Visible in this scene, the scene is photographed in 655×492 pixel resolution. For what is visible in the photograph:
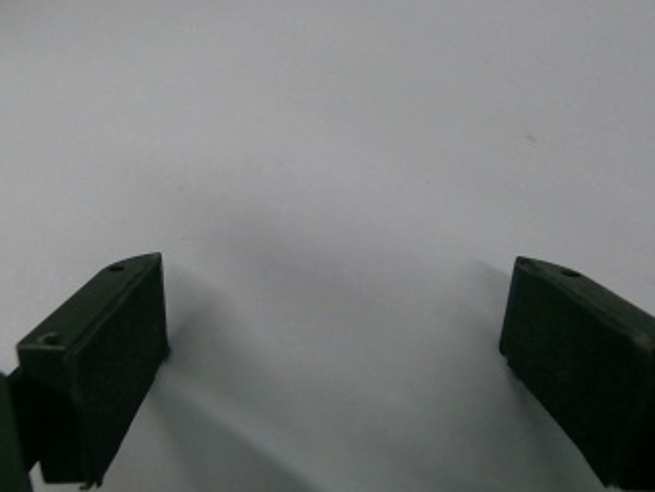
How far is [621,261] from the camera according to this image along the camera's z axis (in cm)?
11.9

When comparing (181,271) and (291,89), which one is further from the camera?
(291,89)

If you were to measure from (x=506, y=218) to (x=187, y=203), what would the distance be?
0.085 m

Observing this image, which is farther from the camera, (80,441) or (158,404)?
(158,404)

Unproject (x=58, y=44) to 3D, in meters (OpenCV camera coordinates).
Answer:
(-0.092, -0.069, 0.144)

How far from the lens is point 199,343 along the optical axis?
10.1cm

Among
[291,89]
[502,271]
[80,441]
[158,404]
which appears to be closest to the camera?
[80,441]

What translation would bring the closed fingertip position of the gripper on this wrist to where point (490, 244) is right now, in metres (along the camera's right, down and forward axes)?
(0.042, -0.007, 0.006)

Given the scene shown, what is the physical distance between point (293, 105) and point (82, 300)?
0.092m

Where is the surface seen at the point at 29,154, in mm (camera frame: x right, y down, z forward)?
(-87, -27, 122)

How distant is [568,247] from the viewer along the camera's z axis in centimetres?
12.0

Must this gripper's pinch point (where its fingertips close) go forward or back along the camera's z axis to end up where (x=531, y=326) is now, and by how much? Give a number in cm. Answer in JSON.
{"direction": "back", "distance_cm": 3.2}

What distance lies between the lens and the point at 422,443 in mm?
95

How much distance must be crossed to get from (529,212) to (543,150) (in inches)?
0.91

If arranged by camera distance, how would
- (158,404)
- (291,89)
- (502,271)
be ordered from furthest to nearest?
(291,89)
(502,271)
(158,404)

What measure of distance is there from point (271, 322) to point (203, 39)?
0.104 meters

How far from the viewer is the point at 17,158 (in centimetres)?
12.1

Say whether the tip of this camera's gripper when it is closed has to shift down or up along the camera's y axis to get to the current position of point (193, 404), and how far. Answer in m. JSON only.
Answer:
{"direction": "down", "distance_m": 0.028}

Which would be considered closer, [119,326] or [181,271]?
[119,326]

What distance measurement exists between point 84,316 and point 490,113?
12.6cm

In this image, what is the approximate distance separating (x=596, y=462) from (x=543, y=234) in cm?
6.7

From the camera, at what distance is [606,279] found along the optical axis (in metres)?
0.116

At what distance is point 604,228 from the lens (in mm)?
123

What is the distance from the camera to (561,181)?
130 millimetres

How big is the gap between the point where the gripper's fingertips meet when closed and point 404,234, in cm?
2.3

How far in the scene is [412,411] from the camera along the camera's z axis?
0.098 meters

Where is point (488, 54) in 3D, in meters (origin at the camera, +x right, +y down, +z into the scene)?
(0.053, -0.064, 0.153)
